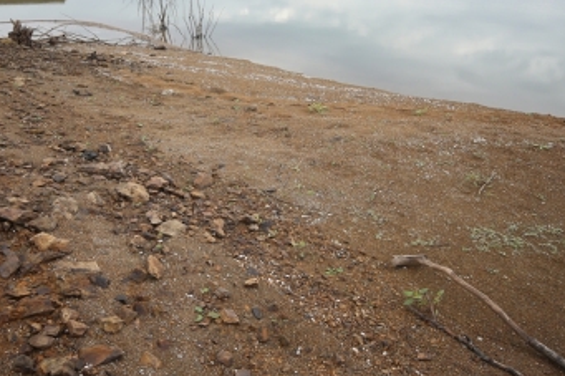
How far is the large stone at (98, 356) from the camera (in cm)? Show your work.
Opposite edges: (80, 361), (122, 350)
Real size ≈ 23.9 cm
Size in pixels = sqrt((122 - 80)^2 + (361 - 350)^2) = 43 px
Focal length ≈ 460 px
Depth = focal length * real size / size in pixels = 460 * 23.9 / 43 = 255.7 cm
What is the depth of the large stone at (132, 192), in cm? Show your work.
Opposite edges: (116, 186), (150, 198)
Real size ≈ 31.2 cm
Size in pixels = sqrt((150 - 116)^2 + (198 - 186)^2) = 36 px
Depth = focal length * real size / size in pixels = 460 * 31.2 / 36 = 398.7 cm
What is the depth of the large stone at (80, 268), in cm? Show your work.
Opposite edges: (53, 267), (100, 267)
Real size ≈ 31.4 cm
Size in pixels = 100 - 53 = 47 px
Depth = focal length * real size / size in pixels = 460 * 31.4 / 47 = 307.3 cm
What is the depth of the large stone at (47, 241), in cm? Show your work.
Opposite edges: (30, 240), (69, 241)
Real size ≈ 27.0 cm
Size in pixels = sqrt((69 - 30)^2 + (241 - 240)^2) = 39 px
Depth = focal length * real size / size in pixels = 460 * 27.0 / 39 = 318.5 cm
